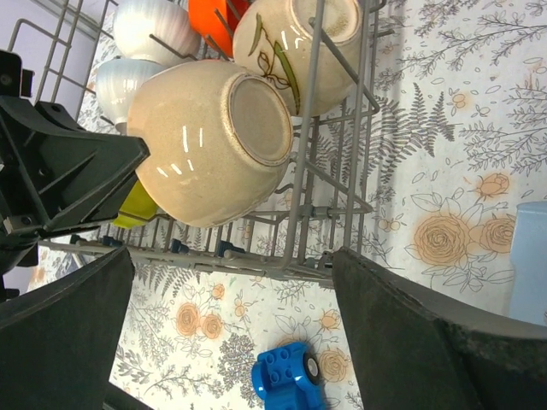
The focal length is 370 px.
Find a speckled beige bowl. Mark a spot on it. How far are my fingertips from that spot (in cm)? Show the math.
Where the fingertips would meet: at (231, 254), depth ≈ 14.9 cm
Speckled beige bowl: at (208, 111), depth ≈ 20.8 cm
Ahead = object depth - fingertip depth = 20.8 - 14.9 = 5.9 cm
Right of the fingertips ≈ -1.3 cm
Down from the fingertips ≈ -7.3 cm
Straight-line distance = √(ahead² + right² + down²) = √(5.9² + (-1.3)² + (-7.3)²) = 9.5 cm
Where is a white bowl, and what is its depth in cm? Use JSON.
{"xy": [122, 73], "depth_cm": 42.6}
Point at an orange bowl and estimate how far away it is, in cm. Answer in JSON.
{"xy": [206, 23], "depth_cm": 41.6}
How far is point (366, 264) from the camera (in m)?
0.117
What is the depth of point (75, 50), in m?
0.856
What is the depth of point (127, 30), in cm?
45.4
